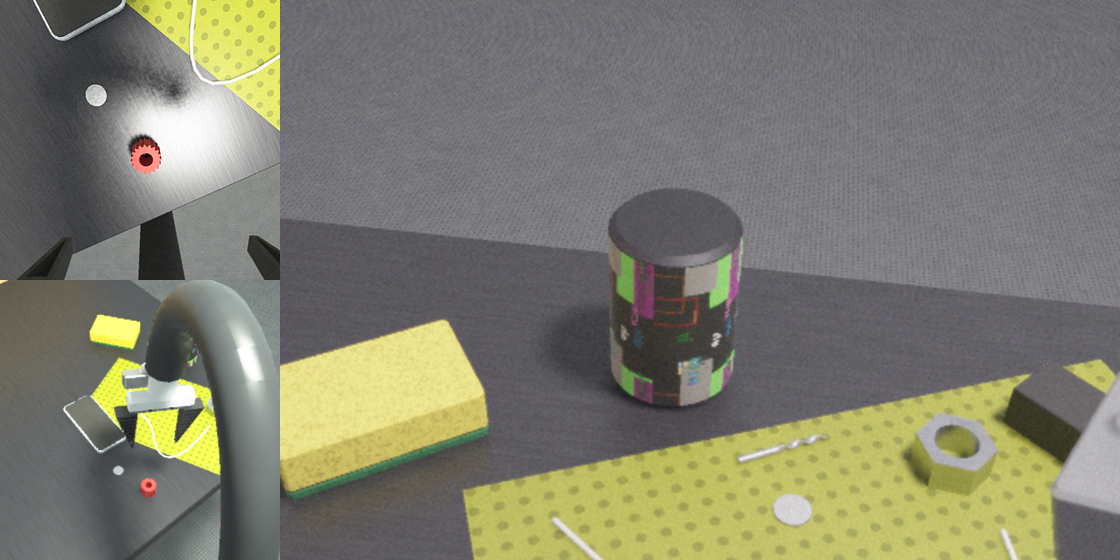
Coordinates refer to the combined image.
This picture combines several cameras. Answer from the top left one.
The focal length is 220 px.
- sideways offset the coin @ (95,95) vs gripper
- Left 4.7 centimetres
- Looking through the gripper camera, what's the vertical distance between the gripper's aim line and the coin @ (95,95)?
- Up 5.2 centimetres
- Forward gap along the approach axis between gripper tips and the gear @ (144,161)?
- 13.0 centimetres
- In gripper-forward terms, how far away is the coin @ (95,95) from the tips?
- 14.0 centimetres
